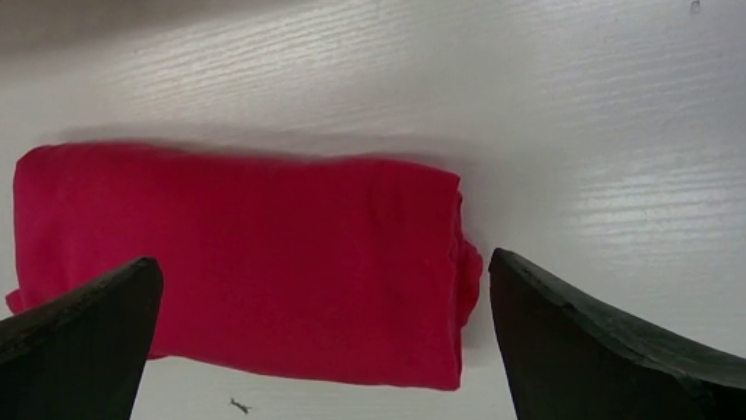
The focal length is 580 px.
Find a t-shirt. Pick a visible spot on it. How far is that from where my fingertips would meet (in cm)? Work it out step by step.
Where the fingertips would meet: pixel (323, 268), depth ≈ 14.9 cm
T-shirt: pixel (239, 262), depth ≈ 25.2 cm
Forward = object depth − fingertip depth = 25.2 − 14.9 = 10.3 cm
Right of the fingertips ≈ -4.0 cm
Down from the fingertips ≈ 1.1 cm
Straight-line distance = √(forward² + right² + down²) = √(10.3² + (-4.0)² + 1.1²) = 11.1 cm
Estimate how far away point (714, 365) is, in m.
0.076
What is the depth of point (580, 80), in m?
0.240
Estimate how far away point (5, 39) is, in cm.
29.7
